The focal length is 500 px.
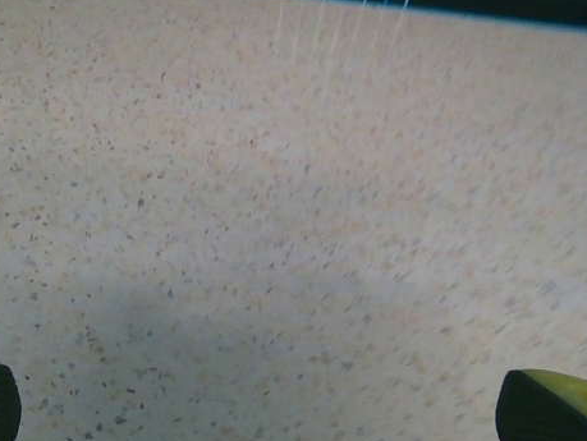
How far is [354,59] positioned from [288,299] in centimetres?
21.2

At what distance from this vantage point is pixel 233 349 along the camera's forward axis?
0.21 metres

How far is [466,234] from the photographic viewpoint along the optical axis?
0.894 feet

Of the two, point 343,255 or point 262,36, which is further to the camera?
point 262,36

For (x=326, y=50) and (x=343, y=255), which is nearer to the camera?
(x=343, y=255)

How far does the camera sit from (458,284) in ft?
0.82

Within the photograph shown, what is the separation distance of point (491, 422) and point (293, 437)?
0.267 feet

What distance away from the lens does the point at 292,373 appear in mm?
209

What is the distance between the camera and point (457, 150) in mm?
316

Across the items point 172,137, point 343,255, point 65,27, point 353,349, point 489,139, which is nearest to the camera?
point 353,349

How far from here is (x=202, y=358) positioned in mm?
207

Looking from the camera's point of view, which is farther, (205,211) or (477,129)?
(477,129)

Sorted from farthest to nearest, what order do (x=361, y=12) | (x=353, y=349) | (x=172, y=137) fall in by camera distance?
(x=361, y=12), (x=172, y=137), (x=353, y=349)

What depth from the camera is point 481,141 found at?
325mm

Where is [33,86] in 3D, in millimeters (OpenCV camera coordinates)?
(-166, -86, 302)

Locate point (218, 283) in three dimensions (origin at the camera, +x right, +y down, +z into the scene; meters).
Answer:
(-0.035, 0.029, 0.231)

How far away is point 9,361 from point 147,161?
12.5 cm

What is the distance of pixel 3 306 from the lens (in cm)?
20.7

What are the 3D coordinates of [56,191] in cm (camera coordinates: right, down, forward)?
(-12.4, -1.5, 25.1)

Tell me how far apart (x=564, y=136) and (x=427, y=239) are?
0.480 feet

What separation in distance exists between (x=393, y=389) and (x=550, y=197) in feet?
0.53

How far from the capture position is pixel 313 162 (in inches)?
11.45

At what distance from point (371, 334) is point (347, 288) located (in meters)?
0.03
